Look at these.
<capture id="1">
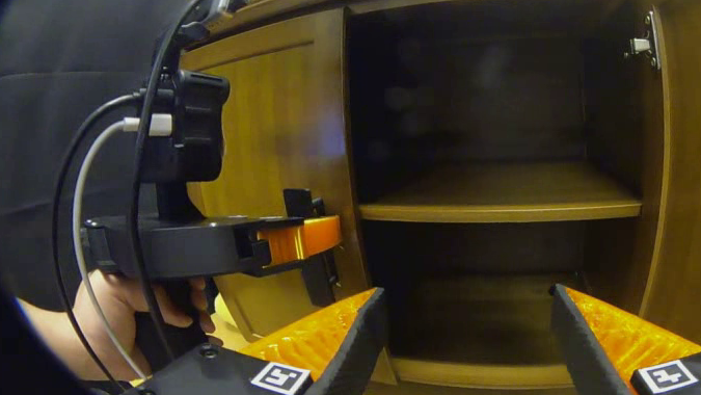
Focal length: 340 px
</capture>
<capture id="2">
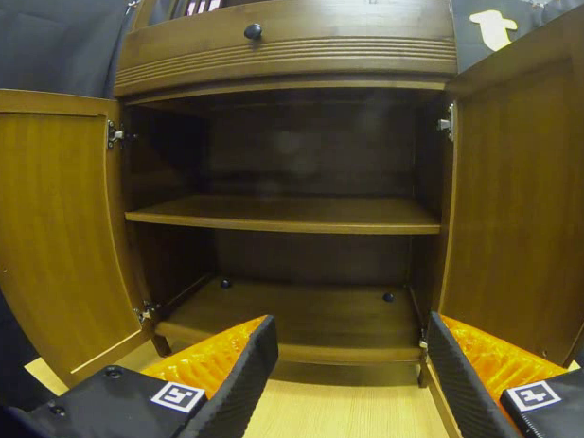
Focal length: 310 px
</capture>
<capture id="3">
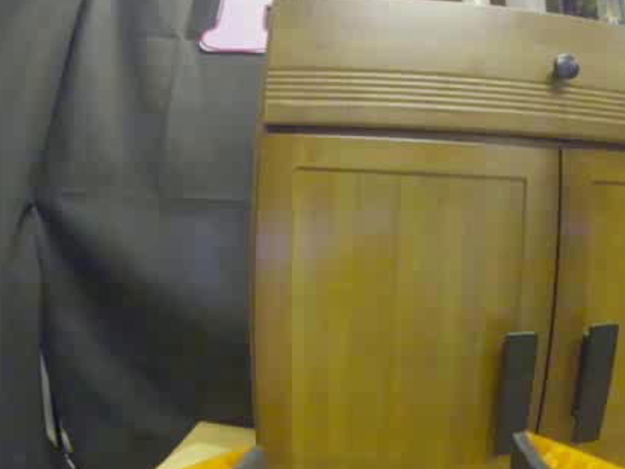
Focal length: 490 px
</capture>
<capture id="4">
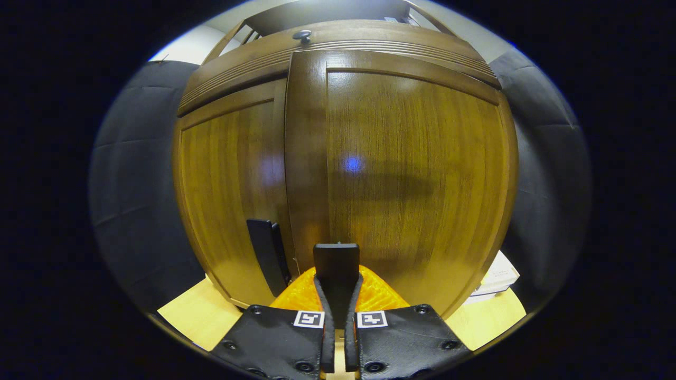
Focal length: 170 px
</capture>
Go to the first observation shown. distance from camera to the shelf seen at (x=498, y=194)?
about 29.5cm

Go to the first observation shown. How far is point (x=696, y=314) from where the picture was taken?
about 11.2cm

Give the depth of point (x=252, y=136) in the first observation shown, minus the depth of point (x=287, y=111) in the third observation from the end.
-37.0cm

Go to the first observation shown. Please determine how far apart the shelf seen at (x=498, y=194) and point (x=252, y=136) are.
about 26.1cm

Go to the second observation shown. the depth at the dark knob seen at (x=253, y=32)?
about 33.3cm

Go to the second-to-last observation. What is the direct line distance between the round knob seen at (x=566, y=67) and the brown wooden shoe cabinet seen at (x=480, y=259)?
about 19.3cm

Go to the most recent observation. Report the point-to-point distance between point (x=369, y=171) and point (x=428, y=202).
about 6.6cm

